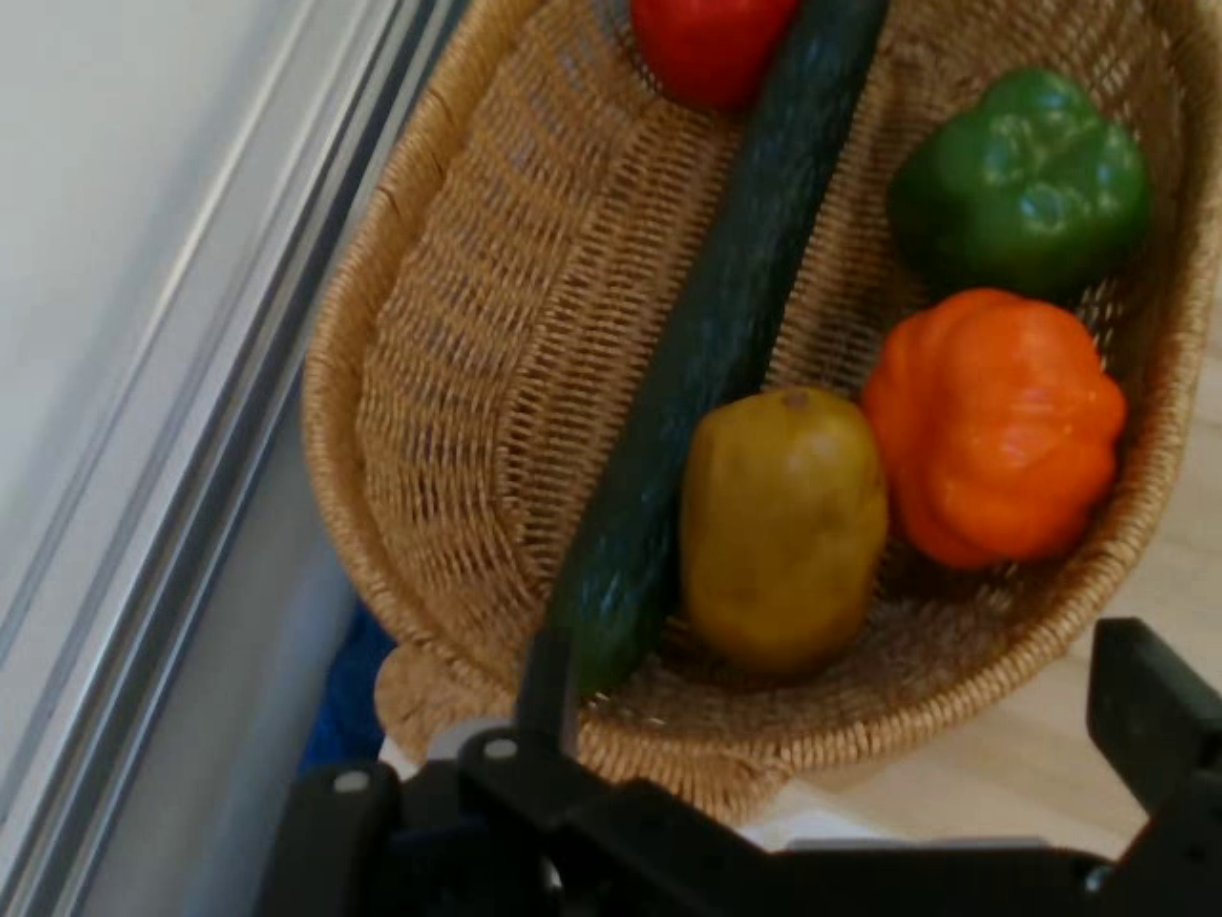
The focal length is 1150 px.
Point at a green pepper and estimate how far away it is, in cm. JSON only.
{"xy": [1024, 182], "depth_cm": 34.8}
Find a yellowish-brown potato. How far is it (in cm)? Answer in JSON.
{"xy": [783, 526], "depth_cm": 31.9}
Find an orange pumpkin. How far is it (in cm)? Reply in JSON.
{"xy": [997, 423], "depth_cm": 32.1}
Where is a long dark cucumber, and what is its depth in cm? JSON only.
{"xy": [736, 306], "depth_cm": 38.3}
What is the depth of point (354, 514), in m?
0.35
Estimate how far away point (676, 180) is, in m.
0.46
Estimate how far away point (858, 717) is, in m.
0.31
